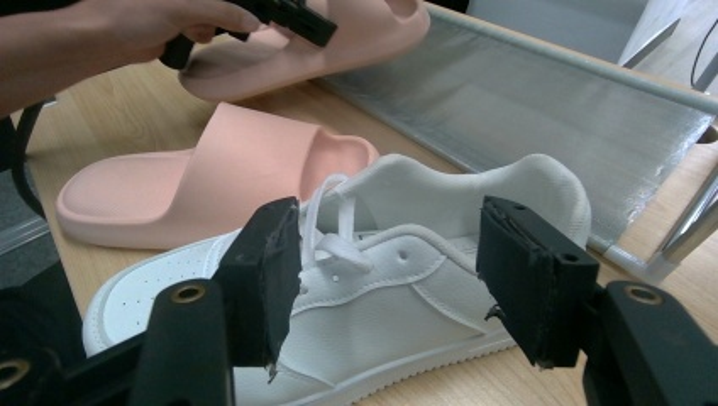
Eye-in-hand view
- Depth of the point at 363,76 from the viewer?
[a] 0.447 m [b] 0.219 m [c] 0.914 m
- a
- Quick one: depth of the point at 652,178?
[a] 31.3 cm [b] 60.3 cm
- a
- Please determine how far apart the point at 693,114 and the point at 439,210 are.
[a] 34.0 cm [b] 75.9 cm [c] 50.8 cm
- a
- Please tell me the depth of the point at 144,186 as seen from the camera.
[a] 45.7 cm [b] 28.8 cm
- b
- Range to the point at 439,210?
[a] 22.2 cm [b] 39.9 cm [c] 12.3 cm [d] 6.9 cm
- a
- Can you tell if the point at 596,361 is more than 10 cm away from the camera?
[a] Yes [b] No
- b
